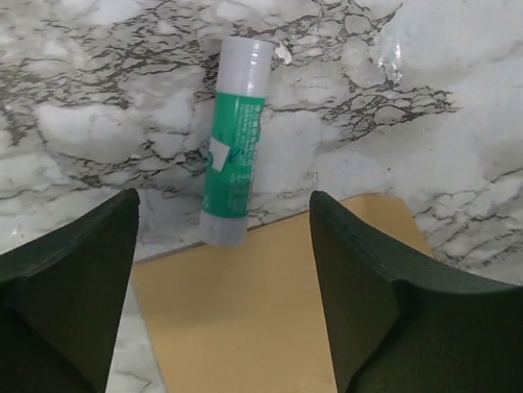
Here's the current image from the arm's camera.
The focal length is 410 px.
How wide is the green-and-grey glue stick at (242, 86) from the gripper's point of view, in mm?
17 mm
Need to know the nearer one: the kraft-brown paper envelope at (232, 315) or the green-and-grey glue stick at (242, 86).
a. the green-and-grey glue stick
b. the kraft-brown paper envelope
a. the green-and-grey glue stick
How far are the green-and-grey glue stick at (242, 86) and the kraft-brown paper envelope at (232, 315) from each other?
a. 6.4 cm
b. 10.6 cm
b. 10.6 cm
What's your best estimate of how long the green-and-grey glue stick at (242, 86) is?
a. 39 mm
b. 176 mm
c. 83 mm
c. 83 mm
